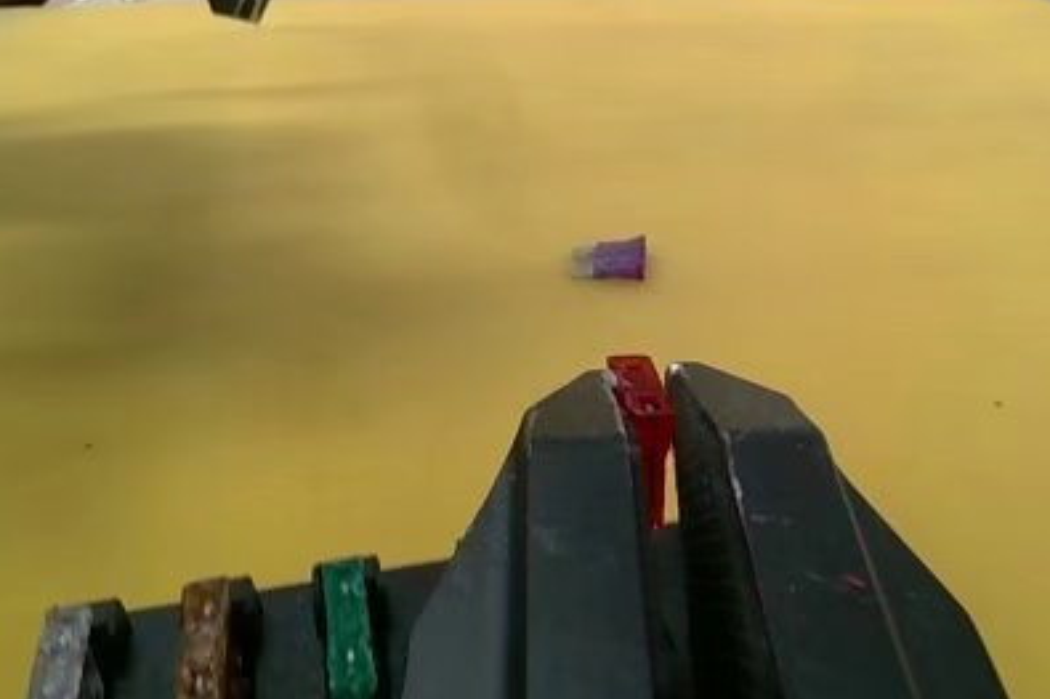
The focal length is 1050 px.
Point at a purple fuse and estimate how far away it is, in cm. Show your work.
Pixel: (607, 261)
Edge pixels: (572, 257), (644, 257)
Size in the image = 644 - 572 = 72 px
True size ≈ 1.8 cm
Distance from the camera = focal length × true size / size in the image = 1050 × 1.8 / 72 = 26.2 cm
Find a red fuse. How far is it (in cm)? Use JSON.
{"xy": [636, 381], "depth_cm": 10.4}
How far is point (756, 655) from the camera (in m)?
0.062
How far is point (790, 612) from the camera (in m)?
0.064
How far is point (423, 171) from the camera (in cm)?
30.0
